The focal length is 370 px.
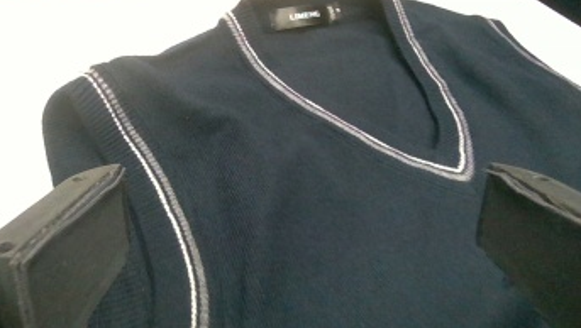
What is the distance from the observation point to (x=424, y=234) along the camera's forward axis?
20.6 cm

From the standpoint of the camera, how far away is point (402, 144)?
0.247m

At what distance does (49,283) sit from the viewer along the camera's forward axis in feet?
0.197

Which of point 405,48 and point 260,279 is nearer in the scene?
point 260,279

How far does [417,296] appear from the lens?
18.2 cm

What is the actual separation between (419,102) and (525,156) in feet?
0.265

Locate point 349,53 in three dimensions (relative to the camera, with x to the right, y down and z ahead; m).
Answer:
(0.047, -0.090, 0.300)

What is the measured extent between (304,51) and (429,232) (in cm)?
16.3

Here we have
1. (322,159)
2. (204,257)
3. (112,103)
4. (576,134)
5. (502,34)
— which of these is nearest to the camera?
(204,257)

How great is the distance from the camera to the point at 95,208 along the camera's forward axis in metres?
0.076

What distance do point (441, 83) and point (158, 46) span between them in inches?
8.68

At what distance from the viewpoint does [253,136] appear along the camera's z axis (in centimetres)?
22.3

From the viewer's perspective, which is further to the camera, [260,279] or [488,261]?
[488,261]

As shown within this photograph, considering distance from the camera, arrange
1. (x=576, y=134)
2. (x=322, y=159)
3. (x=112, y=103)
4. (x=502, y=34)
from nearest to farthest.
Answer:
(x=112, y=103)
(x=322, y=159)
(x=576, y=134)
(x=502, y=34)

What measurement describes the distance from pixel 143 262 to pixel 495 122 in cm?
26.2

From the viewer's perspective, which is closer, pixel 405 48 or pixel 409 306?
pixel 409 306

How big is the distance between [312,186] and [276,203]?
0.024 metres

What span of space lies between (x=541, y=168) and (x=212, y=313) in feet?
0.786

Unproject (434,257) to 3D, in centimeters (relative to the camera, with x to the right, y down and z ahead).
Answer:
(7.5, 4.9, 19.9)

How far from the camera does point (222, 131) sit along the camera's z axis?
0.219 meters

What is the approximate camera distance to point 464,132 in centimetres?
26.8

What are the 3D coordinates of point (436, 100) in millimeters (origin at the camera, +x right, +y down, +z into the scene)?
(109, -48, 284)

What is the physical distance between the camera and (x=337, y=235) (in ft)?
0.634
